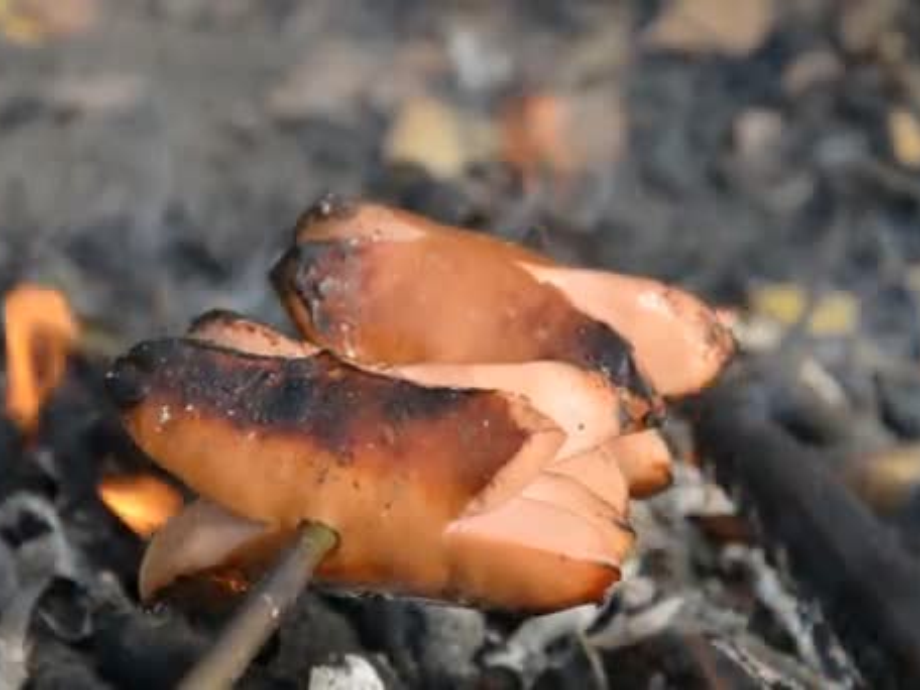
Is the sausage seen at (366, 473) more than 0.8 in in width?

Yes.

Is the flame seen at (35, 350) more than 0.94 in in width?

No.

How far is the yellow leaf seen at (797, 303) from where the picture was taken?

Roughly 23.2 in from the viewpoint.

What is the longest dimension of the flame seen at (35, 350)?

I'd put the flame seen at (35, 350) at 1.2 in.

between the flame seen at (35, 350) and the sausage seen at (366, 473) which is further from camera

I think the flame.

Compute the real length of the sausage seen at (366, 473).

It's about 3.4 in long.

